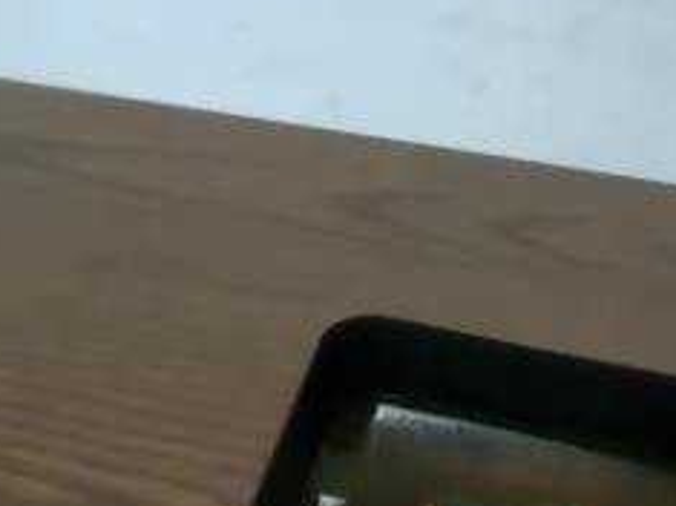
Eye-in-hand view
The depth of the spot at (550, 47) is 55 centimetres.
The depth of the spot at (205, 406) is 37 centimetres.
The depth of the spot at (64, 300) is 42 centimetres.
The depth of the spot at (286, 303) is 43 centimetres.
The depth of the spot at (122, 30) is 57 centimetres.
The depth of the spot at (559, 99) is 56 centimetres.
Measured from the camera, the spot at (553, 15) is 54 centimetres away.
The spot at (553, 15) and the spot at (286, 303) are 24 centimetres apart.
